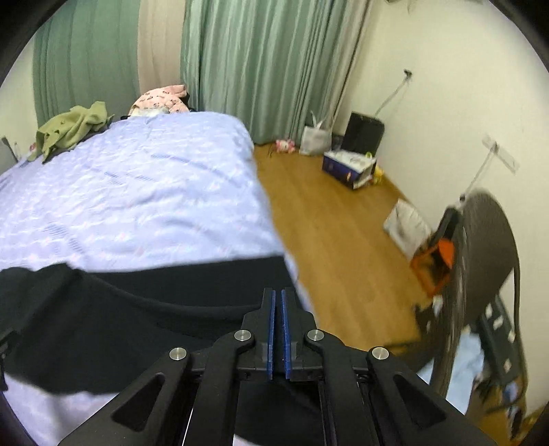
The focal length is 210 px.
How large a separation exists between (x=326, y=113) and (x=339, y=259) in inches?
59.02

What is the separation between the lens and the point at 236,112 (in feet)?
5.139

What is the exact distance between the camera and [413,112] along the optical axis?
4.201 feet

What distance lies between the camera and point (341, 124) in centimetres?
193.9

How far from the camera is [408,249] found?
46.78 inches

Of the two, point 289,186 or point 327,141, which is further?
point 327,141

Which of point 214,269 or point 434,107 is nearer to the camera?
point 214,269

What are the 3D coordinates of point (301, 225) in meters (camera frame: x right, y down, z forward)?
(0.135, -0.067, 1.250)

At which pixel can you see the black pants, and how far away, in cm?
(137, 309), 26.7 cm

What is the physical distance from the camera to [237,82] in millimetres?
1373

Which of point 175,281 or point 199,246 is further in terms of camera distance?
point 199,246

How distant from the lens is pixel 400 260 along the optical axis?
1195 millimetres

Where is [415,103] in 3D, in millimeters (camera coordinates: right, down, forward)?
(1148, -1118, 1229)

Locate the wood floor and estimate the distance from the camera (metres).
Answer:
(326, 233), 1.237 metres

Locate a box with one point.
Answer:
[350,168]

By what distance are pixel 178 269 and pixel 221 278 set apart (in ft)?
0.258

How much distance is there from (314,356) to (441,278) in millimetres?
1488

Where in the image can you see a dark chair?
(480, 261)

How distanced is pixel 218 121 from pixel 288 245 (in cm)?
73.4

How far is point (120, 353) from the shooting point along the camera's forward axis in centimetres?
21.3

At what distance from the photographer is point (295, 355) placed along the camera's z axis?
71mm
